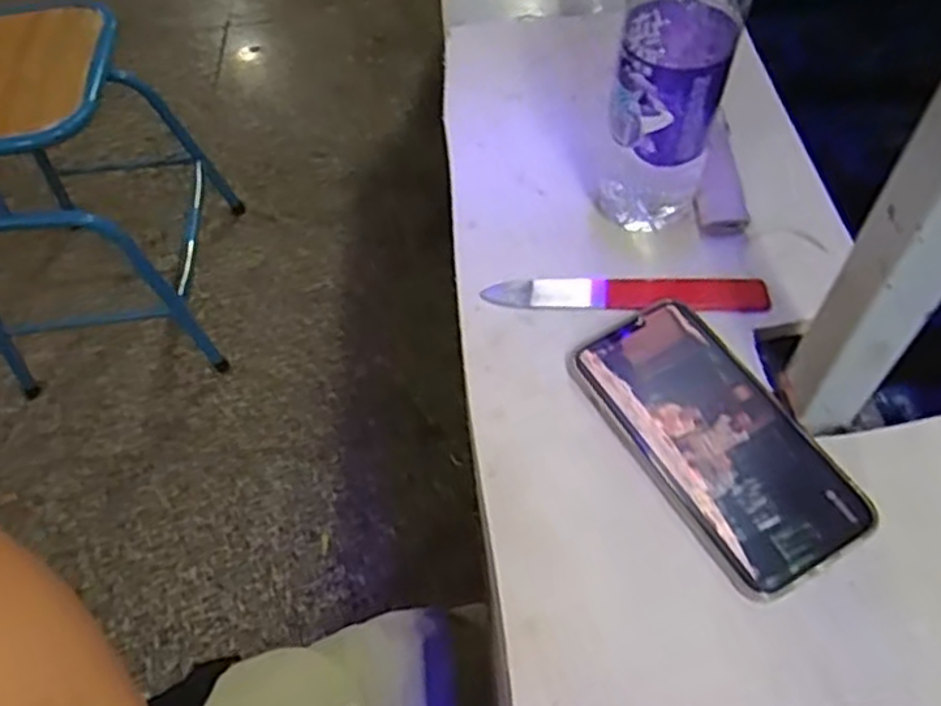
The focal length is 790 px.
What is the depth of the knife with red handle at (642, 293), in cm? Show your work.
Edge pixels: (480, 295), (769, 295)
True span across the view ≈ 17.8 cm
Span in the image = 769 − 480 = 289 px
Depth = focal length × true span / span in the image = 790 × 17.8 / 289 = 48.7 cm
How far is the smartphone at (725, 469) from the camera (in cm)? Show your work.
Edge pixels: (628, 319), (821, 567)
True span across the view ≈ 16.8 cm
Span in the image = √((821 − 628)² + (567 − 319)²) = 314 px
Depth = focal length × true span / span in the image = 790 × 16.8 / 314 = 42.3 cm
